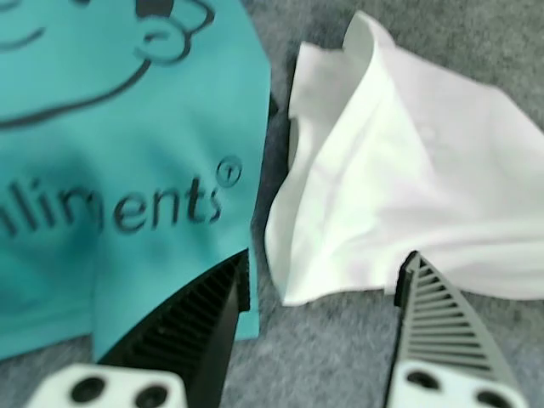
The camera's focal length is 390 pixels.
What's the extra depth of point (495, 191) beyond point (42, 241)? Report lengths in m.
0.049 m.
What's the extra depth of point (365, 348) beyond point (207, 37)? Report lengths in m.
0.023 m.
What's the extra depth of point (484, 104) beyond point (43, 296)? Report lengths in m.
0.047 m.
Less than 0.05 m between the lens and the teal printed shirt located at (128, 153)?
No.
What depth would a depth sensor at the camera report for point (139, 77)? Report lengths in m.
0.134 m.
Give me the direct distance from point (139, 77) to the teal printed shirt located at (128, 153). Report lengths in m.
0.027 m.
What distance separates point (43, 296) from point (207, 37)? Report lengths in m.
0.116 m.
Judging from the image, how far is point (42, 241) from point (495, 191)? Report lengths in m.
0.189 m.
